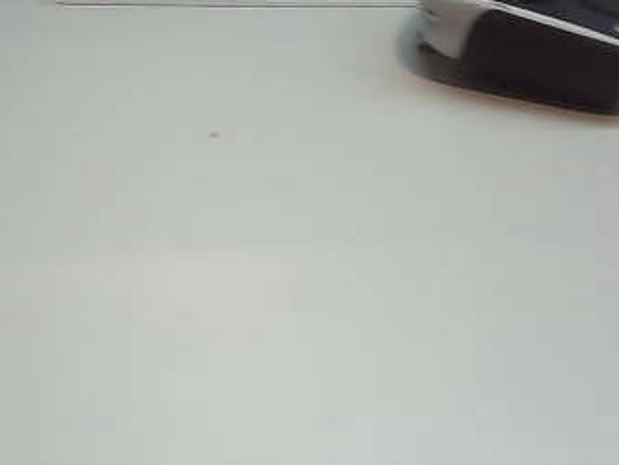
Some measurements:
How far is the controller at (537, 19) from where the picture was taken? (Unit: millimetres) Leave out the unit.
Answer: 528
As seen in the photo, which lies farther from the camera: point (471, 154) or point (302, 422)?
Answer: point (471, 154)
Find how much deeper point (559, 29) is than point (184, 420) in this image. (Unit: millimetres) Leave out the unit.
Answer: 240
